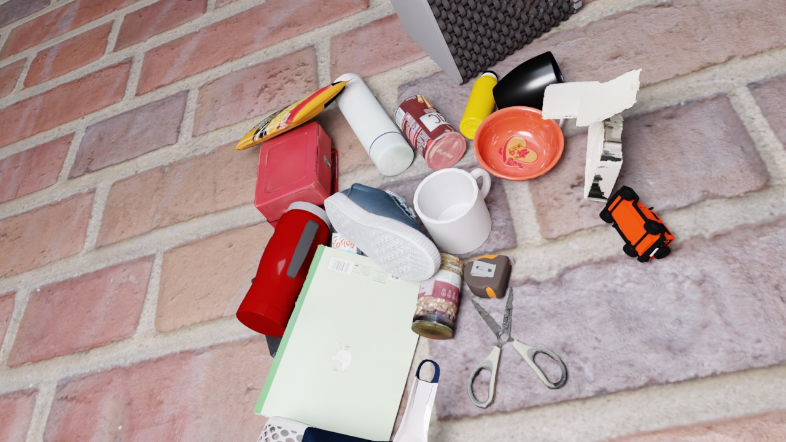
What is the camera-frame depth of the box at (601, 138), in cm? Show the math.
Edges: (632, 70), (603, 202)
Actual size parallel to the image plane ~ 17.7 cm
Apparent size = sqrt((632 - 603)**2 + (202 - 70)**2) = 135 px
Focal length ~ 560 px
Distance = focal length * actual size / apparent size = 560 * 17.7 / 135 = 73.4 cm
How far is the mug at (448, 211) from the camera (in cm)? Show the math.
Edges: (452, 168), (452, 254)
Actual size parallel to the image plane ~ 12.4 cm
Apparent size = 254 - 168 = 86 px
Distance = focal length * actual size / apparent size = 560 * 12.4 / 86 = 80.7 cm
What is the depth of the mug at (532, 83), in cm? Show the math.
Edges: (495, 104), (560, 71)
Actual size parallel to the image plane ~ 11.4 cm
Apparent size = sqrt((560 - 495)**2 + (104 - 71)**2) = 73 px
Distance = focal length * actual size / apparent size = 560 * 11.4 / 73 = 87.5 cm
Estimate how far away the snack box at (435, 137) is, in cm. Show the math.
Edges: (400, 103), (457, 162)
Actual size parallel to the image plane ~ 13.3 cm
Apparent size = sqrt((457 - 400)**2 + (162 - 103)**2) = 82 px
Distance = focal length * actual size / apparent size = 560 * 13.3 / 82 = 90.8 cm
